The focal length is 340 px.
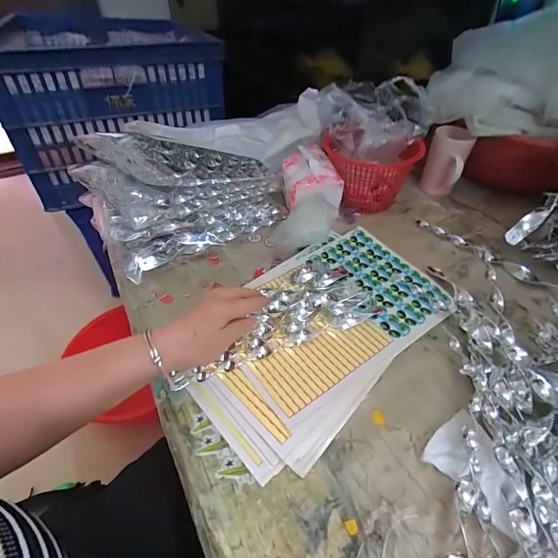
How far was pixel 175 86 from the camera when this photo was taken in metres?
0.983

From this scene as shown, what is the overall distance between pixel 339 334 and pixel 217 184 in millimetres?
344

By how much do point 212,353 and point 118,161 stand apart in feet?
1.163

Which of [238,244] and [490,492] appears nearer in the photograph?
[490,492]

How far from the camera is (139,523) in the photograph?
1.420 ft

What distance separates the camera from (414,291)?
20.53 inches

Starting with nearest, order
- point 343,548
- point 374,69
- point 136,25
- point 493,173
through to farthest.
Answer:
point 343,548 < point 493,173 < point 374,69 < point 136,25

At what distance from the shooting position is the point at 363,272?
0.559 meters

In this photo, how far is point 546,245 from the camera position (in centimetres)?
54.3

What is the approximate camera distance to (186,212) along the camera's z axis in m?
0.564

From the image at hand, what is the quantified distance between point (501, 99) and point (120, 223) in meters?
0.752

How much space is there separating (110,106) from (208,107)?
29.6 cm

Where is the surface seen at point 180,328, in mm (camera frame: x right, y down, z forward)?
(-97, 49, 336)

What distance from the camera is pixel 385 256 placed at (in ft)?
1.928

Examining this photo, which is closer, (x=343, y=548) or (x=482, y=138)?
(x=343, y=548)

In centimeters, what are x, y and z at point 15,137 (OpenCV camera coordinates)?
(-72.2, -38.9, 92.8)

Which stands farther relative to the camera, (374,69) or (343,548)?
(374,69)

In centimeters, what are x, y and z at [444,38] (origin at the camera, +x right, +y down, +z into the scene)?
(59.8, -87.0, 122.2)

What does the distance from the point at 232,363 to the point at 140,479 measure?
197 millimetres

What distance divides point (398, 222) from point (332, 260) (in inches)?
8.79

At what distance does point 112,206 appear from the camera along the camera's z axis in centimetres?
53.1

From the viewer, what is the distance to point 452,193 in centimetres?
75.7

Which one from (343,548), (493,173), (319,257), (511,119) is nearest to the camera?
(343,548)
